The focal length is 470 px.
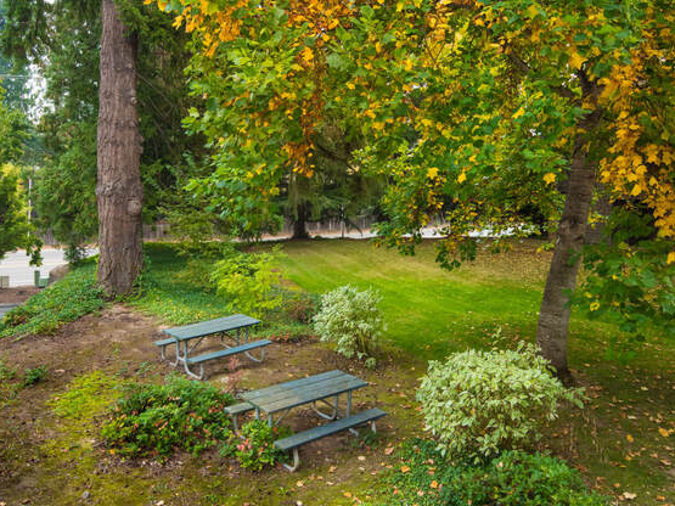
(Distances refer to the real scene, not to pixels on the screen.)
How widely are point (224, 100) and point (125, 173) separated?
8664mm

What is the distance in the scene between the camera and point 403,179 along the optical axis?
7564 mm

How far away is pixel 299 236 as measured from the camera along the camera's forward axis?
83.4 feet

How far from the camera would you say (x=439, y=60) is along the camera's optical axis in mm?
5682

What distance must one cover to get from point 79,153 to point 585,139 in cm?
1542

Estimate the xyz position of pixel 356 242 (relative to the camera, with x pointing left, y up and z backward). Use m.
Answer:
(-0.97, 0.51, -23.09)

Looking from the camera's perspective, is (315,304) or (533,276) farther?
(533,276)

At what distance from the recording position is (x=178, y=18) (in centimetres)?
444

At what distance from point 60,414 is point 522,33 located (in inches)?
267

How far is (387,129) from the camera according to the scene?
441 centimetres

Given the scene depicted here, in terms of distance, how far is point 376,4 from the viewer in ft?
15.6

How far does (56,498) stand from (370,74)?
4.55 meters

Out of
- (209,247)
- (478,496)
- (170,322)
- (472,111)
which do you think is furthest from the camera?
(209,247)

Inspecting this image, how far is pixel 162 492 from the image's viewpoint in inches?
167

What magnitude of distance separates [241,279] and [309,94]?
504 cm

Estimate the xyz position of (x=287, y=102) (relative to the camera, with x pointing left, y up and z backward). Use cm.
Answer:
(47, 142, -443)

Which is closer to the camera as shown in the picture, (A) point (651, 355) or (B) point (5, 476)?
(B) point (5, 476)

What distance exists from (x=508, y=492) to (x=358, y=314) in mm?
4098

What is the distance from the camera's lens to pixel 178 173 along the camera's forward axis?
42.7 feet

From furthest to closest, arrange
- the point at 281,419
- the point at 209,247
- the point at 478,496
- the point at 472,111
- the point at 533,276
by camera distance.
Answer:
the point at 533,276 > the point at 209,247 > the point at 281,419 > the point at 472,111 > the point at 478,496

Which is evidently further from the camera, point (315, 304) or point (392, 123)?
point (315, 304)

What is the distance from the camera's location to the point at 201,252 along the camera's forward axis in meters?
12.3

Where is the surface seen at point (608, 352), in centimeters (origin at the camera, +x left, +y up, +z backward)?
(-227, -83, -385)
